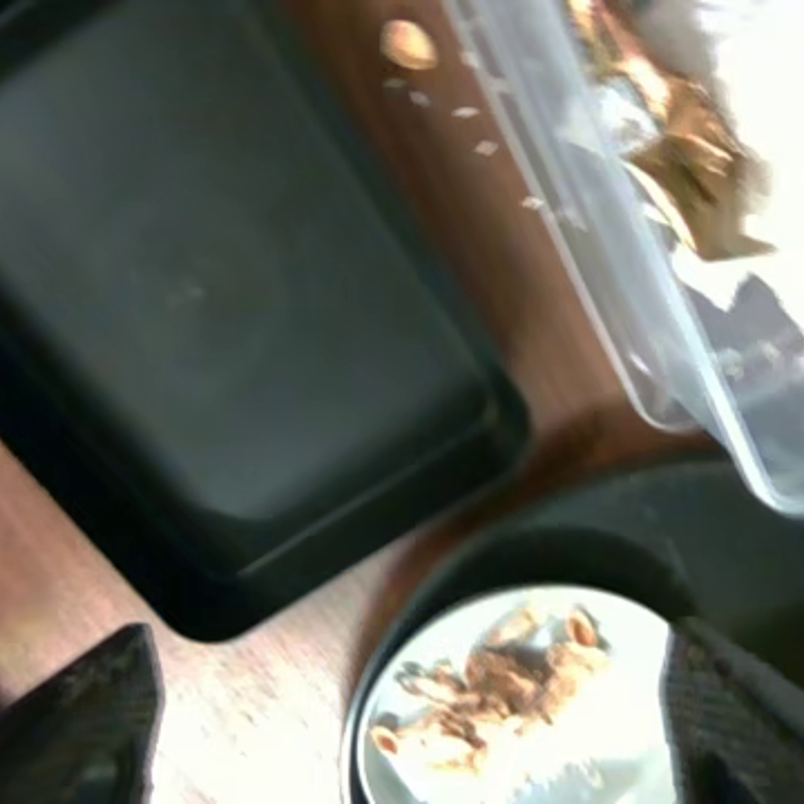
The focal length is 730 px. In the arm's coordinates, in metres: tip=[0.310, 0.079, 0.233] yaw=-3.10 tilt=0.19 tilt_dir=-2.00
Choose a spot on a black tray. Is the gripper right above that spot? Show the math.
Black tray: at (74, 168)
Where the gripper would land: (368, 327)
Gap right in the picture ~ -0.120 m
Gap up in the picture ~ 0.068 m
Picture right, in the arm's axes = (cos(yaw), sin(yaw)) = (cos(-3.10), sin(-3.10)) = (-0.999, -0.042)
Picture up, in the arm's axes = (-sin(yaw), cos(yaw)) = (0.042, -0.999)
Move = gap right * picture right + gap up * picture up = -0.120 * (-0.999, -0.042) + 0.068 * (0.042, -0.999) = (0.123, -0.063) m
Goal = tip + move = (0.310, 0.079) + (0.123, -0.063) = (0.433, 0.016) m
Distance to move = sqrt(0.123**2 + (-0.063)**2) = 0.138 m
Lined up (within 0.02 m)? 0.138 >= 0.02, so no
